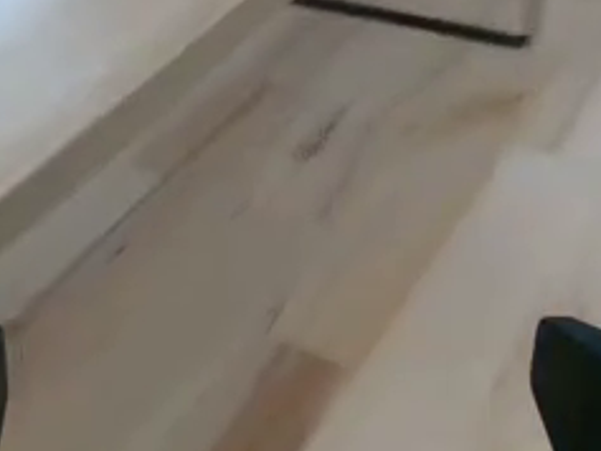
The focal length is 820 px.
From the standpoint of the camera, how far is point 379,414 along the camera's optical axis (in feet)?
0.946

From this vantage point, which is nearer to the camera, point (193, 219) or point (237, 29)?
point (237, 29)

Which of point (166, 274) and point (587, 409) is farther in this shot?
point (166, 274)

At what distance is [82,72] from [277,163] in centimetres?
21.2

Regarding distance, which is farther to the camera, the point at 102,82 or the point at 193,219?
the point at 193,219

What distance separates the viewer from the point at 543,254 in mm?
341

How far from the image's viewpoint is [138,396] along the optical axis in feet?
0.971

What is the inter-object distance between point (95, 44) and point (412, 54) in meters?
0.288

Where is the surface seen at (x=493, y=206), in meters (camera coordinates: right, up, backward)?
(0.080, 0.008, -0.364)

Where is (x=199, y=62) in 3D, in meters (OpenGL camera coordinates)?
(-0.024, 0.038, -0.191)

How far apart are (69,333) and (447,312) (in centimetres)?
14.7

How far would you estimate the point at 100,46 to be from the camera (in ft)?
0.631

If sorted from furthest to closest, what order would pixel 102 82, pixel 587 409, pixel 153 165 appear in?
pixel 153 165
pixel 102 82
pixel 587 409

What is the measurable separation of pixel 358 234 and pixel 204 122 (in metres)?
0.114

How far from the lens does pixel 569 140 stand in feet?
1.295

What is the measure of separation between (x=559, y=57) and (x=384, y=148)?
0.119 metres

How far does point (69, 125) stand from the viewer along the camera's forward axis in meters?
0.168

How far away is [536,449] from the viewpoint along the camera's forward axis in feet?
0.910

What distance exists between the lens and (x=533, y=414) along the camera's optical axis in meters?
0.287

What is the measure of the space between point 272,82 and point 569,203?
0.547 ft

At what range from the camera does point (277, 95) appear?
17.12 inches

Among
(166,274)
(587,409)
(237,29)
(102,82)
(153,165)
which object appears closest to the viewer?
(587,409)

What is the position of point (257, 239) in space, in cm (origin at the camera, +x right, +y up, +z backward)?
(-2.0, -0.6, -35.4)
